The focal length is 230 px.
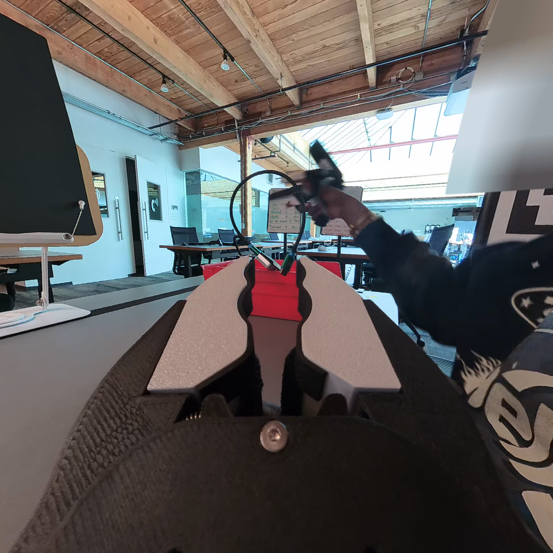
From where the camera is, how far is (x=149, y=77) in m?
3.89

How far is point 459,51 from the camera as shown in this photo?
3.13 meters

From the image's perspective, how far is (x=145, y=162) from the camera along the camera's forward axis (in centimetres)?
481.0

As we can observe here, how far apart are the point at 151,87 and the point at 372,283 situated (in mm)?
5081

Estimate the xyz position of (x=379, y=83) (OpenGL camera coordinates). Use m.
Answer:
(1.623, 3.044, -3.658)

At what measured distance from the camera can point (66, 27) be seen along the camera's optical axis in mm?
2971

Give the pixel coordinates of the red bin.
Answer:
[274, 294]

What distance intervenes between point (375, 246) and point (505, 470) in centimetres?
36.6

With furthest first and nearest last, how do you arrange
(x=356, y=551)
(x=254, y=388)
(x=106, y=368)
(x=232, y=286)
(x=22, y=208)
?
(x=22, y=208)
(x=106, y=368)
(x=254, y=388)
(x=232, y=286)
(x=356, y=551)

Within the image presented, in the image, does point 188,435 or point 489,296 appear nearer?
point 188,435

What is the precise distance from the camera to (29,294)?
3360mm

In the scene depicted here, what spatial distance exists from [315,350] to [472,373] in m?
0.26

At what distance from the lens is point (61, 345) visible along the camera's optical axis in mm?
351

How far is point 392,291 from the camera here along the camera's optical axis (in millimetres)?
452

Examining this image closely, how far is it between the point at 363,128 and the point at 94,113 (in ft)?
16.45

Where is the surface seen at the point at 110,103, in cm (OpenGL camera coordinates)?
(-289.2, 301.3, -404.8)

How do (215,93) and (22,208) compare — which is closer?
(22,208)

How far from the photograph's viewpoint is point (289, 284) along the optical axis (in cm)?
45.3
